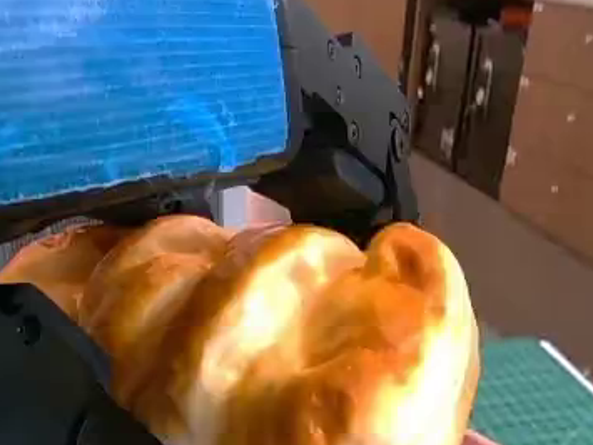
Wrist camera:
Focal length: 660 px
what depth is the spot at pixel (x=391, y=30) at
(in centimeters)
Approximately 355.0 cm

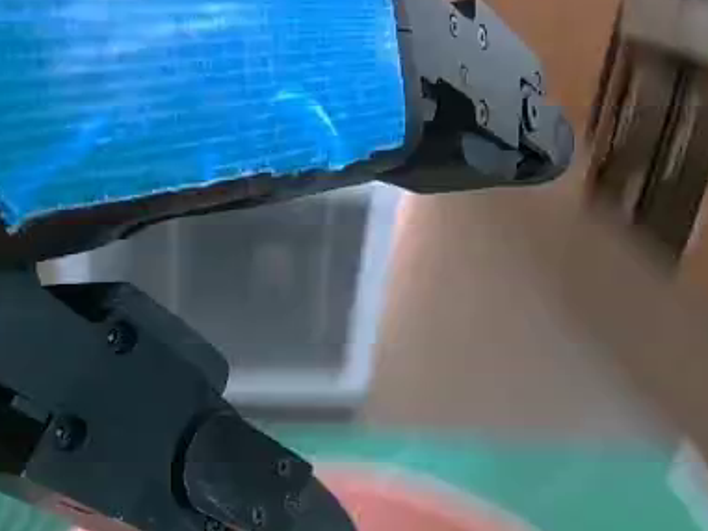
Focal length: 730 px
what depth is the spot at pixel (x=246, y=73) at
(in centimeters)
Approximately 6.8 cm

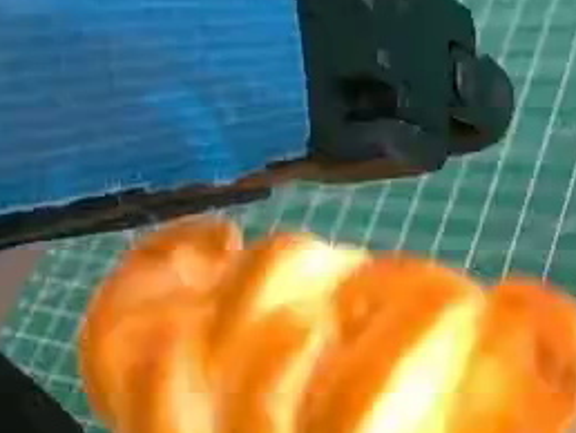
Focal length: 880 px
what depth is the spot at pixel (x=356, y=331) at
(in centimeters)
Approximately 16.9 cm

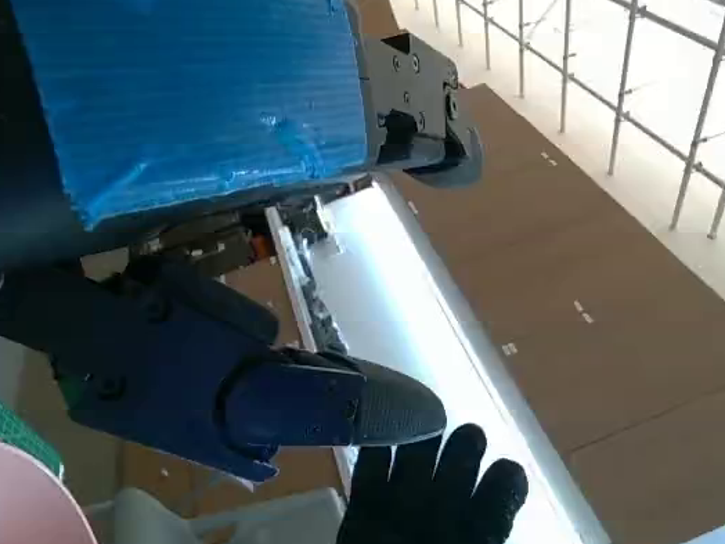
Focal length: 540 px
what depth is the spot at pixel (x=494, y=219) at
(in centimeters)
Approximately 295.7 cm

